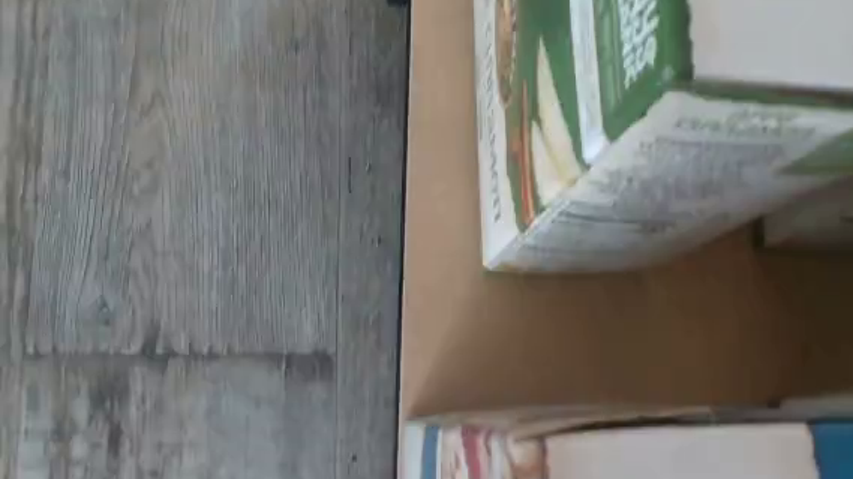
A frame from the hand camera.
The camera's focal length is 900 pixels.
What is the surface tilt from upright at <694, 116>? 2 degrees.
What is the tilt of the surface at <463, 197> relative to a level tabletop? 0 degrees.
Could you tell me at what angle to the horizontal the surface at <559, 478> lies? 3 degrees.
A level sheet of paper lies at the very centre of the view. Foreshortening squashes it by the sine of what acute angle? 77 degrees.
